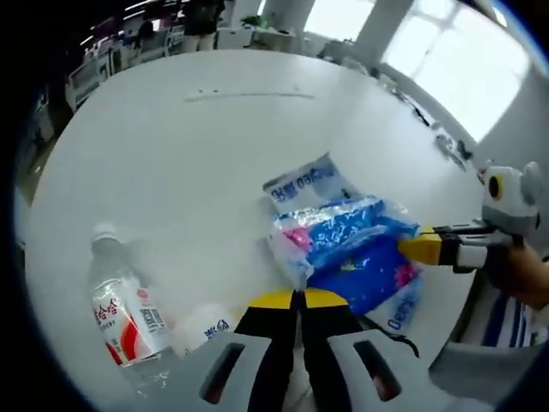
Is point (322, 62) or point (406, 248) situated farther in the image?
point (322, 62)

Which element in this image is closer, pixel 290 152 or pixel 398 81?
pixel 290 152

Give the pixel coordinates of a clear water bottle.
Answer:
(124,313)

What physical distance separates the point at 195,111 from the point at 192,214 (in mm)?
208

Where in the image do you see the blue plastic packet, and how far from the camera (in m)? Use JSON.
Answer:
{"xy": [357, 253], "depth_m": 0.149}

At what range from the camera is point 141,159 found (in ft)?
0.573

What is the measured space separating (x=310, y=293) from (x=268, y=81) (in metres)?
0.476

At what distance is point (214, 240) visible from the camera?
0.158 metres

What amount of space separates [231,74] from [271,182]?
1.347ft

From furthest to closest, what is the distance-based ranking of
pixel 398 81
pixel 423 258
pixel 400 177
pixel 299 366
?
1. pixel 398 81
2. pixel 400 177
3. pixel 423 258
4. pixel 299 366

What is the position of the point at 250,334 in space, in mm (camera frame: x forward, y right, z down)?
(66, -18, 54)

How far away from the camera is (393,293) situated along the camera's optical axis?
145mm

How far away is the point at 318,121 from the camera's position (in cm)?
31.7

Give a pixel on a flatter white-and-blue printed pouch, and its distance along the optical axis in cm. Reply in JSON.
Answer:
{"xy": [304, 184], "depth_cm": 20.2}

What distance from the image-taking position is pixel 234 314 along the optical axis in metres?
0.099

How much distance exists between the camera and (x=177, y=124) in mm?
222

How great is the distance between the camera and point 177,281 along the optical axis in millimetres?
129

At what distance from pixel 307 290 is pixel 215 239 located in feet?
0.321

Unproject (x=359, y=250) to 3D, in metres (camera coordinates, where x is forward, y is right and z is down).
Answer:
(0.150, 0.060, 0.033)

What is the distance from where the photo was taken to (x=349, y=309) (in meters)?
0.082
